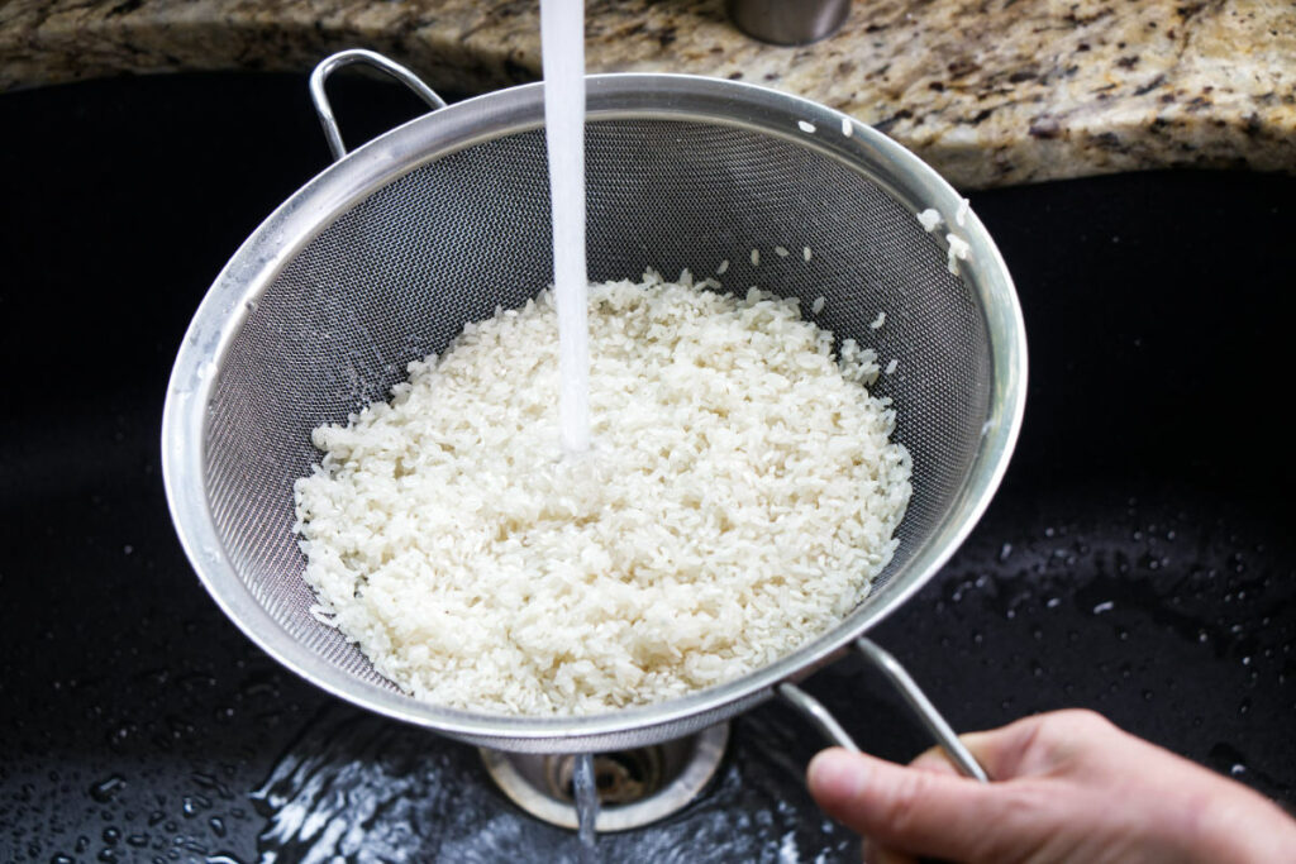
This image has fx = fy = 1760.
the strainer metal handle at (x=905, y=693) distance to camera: 46.6 centimeters
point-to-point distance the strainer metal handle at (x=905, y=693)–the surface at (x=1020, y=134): 24.6 centimeters
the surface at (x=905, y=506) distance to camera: 56.1 centimeters
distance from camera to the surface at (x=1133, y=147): 63.0 centimeters
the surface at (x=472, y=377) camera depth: 61.1 centimeters
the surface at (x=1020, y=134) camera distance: 62.6 centimeters
